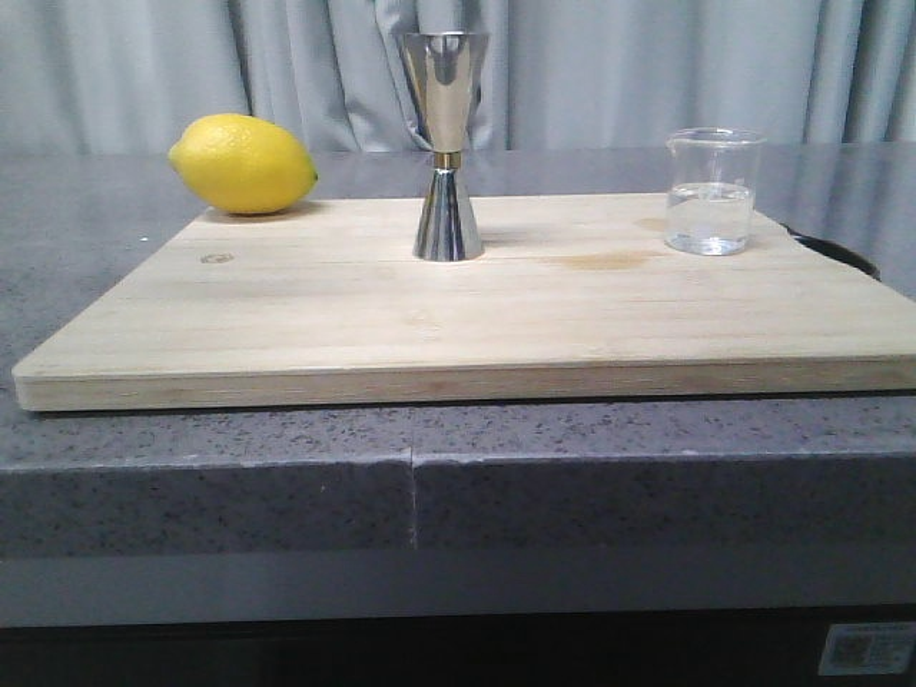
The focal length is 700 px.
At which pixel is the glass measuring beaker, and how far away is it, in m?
(707, 215), 0.373 m
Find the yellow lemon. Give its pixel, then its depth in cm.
(241, 163), 43.7 cm
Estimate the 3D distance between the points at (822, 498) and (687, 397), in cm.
5.8
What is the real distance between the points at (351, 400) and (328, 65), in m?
0.615
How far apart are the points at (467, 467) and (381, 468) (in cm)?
3.0
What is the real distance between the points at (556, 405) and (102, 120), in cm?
76.6
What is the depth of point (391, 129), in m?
0.816
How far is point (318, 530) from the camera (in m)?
0.254
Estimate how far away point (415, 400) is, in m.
0.272
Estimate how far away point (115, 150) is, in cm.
82.3
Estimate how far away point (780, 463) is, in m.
0.244
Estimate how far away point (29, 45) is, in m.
0.765
